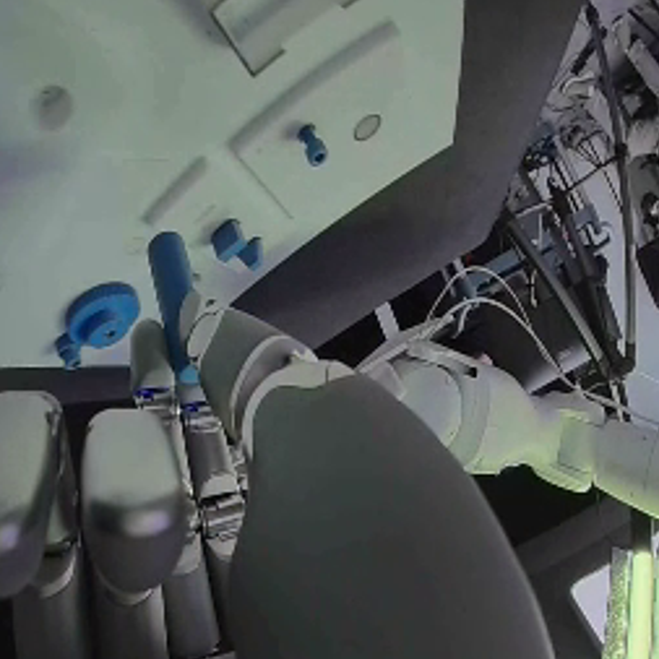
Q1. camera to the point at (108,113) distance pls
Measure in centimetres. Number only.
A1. 13.7

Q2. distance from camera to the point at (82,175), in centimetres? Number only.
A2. 15.1

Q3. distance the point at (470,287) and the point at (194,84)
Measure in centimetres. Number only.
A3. 138.5

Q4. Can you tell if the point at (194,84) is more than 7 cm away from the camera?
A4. yes

